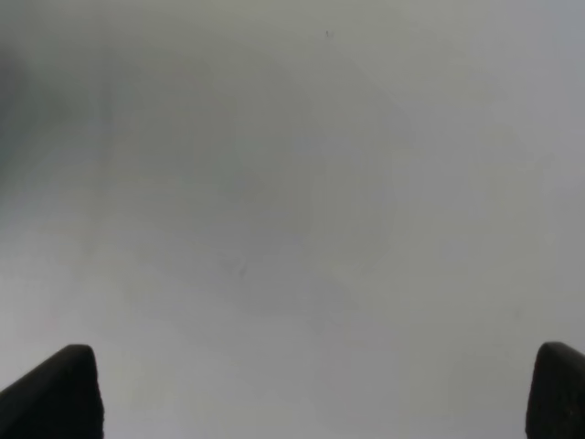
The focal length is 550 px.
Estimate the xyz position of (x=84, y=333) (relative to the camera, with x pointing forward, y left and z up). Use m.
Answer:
(0.238, 0.088, -0.047)

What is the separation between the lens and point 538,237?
23.4 centimetres

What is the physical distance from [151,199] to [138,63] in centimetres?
5.9

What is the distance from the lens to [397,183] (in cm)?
23.6

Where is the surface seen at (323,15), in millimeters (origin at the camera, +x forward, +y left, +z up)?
(238, -14, 90)

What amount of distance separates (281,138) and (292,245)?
0.153ft

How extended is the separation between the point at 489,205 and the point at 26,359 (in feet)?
0.68

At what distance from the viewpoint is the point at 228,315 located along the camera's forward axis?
0.777 feet

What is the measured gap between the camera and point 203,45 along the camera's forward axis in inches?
9.42

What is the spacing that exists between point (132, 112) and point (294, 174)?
0.07 m

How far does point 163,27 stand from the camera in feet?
0.79

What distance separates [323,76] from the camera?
0.24 meters

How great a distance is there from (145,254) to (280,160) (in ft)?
0.23

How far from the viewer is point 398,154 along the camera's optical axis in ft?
0.78

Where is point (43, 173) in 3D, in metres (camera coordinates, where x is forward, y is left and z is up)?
(0.240, 0.106, 0.022)

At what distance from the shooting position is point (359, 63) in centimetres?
23.8

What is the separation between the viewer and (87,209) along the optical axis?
239mm

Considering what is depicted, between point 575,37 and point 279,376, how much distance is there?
0.19 metres
